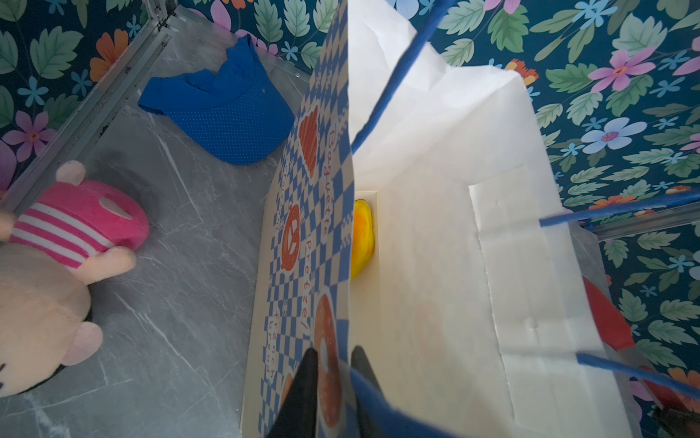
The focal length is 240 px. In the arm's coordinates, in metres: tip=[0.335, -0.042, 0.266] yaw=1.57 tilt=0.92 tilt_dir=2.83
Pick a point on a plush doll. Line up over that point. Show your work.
Plush doll: at (69, 244)
Where the gripper would land: (259, 341)
Offset right in the picture ≈ -0.181 m
Offset up in the picture ≈ 0.080 m
Picture right, in the arm's axes = (cos(yaw), sin(yaw)) = (cos(1.57), sin(1.57)) = (0.001, 1.000)
Picture up, in the arm's axes = (-sin(yaw), cos(yaw)) = (-1.000, 0.001)
Move = offset right × picture right + offset up × picture up = -0.181 × (0.001, 1.000) + 0.080 × (-1.000, 0.001) = (-0.080, -0.181) m
Goal = tip + move = (0.335, -0.042) + (-0.080, -0.181) = (0.255, -0.223) m
Distance to move = √((-0.080)² + (-0.181)²) = 0.198 m
Lined up before moving (within 0.02 m)? 0.198 ≥ 0.02, so no
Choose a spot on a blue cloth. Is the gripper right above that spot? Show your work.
Blue cloth: at (229, 108)
Where the gripper would land: (259, 341)
Offset right in the picture ≈ -0.077 m
Offset up in the picture ≈ 0.285 m
Picture right, in the arm's axes = (cos(yaw), sin(yaw)) = (cos(1.57), sin(1.57)) = (0.001, 1.000)
Picture up, in the arm's axes = (-sin(yaw), cos(yaw)) = (-1.000, 0.001)
Move = offset right × picture right + offset up × picture up = -0.077 × (0.001, 1.000) + 0.285 × (-1.000, 0.001) = (-0.285, -0.077) m
Goal = tip + move = (0.335, -0.042) + (-0.285, -0.077) = (0.050, -0.119) m
Distance to move = √((-0.285)² + (-0.077)²) = 0.295 m
Lined up (within 0.02 m)? 0.295 ≥ 0.02, so no
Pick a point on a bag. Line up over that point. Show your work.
Bag: at (465, 312)
Where the gripper would land: (259, 341)
Offset right in the picture ≈ 0.127 m
Offset up in the picture ≈ 0.022 m
Picture right, in the arm's axes = (cos(yaw), sin(yaw)) = (cos(1.57), sin(1.57)) = (0.001, 1.000)
Picture up, in the arm's axes = (-sin(yaw), cos(yaw)) = (-1.000, 0.001)
Move = offset right × picture right + offset up × picture up = 0.127 × (0.001, 1.000) + 0.022 × (-1.000, 0.001) = (-0.022, 0.127) m
Goal = tip + move = (0.335, -0.042) + (-0.022, 0.127) = (0.313, 0.085) m
Distance to move = √((-0.022)² + 0.127²) = 0.129 m
Lined up before moving (within 0.02 m)? 0.129 ≥ 0.02, so no
